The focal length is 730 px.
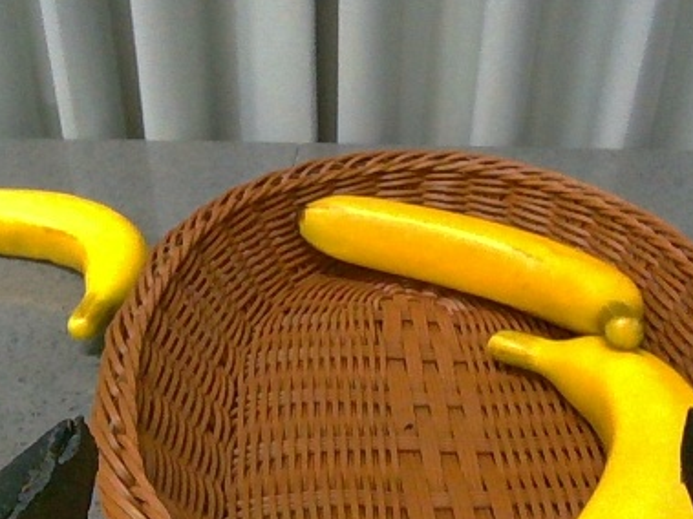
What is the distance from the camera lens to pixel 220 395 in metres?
0.32

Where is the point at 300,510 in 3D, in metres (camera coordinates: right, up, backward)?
(-0.017, -0.094, -0.270)

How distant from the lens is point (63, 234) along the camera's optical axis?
414 millimetres

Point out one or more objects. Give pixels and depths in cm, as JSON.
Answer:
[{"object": "banana basket", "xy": [271, 424], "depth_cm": 30.9}]

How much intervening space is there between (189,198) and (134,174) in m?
0.07

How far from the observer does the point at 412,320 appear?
0.38 metres

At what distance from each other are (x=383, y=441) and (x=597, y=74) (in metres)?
0.45

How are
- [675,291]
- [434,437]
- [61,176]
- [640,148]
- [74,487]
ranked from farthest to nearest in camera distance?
1. [640,148]
2. [61,176]
3. [675,291]
4. [434,437]
5. [74,487]

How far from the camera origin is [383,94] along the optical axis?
2.092ft

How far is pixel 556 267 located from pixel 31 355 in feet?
0.86

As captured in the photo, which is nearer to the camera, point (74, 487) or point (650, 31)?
point (74, 487)

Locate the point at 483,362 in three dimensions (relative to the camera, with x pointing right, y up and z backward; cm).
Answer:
(6.5, -5.0, -35.2)

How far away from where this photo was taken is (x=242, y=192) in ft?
1.27

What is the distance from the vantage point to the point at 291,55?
611mm

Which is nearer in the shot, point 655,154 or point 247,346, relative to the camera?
point 247,346

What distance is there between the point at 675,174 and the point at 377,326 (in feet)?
1.11

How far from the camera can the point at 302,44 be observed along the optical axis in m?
0.60

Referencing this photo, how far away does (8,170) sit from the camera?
1.880 ft
